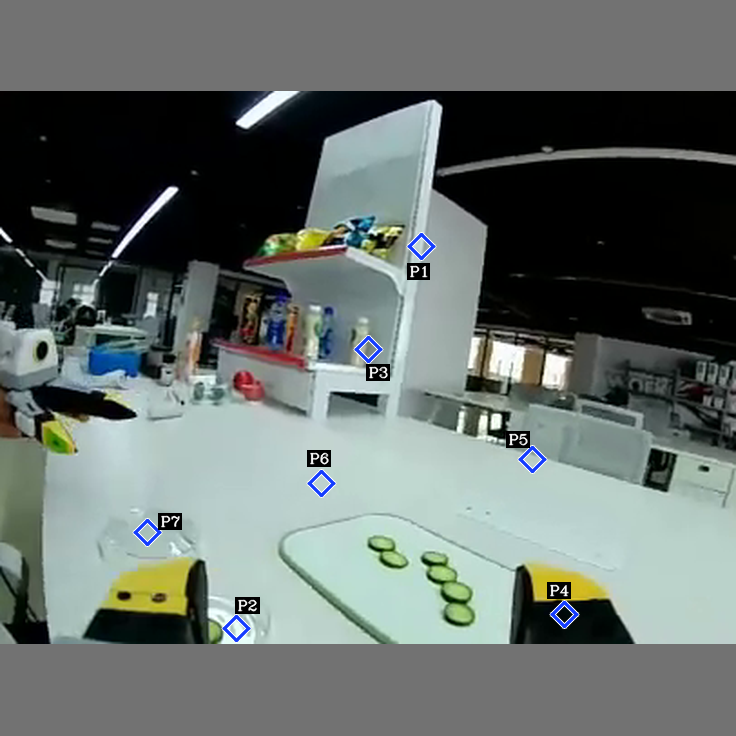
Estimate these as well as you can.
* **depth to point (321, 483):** 24.1 inches
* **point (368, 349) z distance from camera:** 56.4 inches
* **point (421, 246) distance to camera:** 54.5 inches
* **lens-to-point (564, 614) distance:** 2.7 inches
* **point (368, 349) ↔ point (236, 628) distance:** 48.4 inches
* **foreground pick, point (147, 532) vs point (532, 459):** point (147, 532)
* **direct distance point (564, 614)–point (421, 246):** 56.0 inches
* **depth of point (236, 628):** 9.3 inches
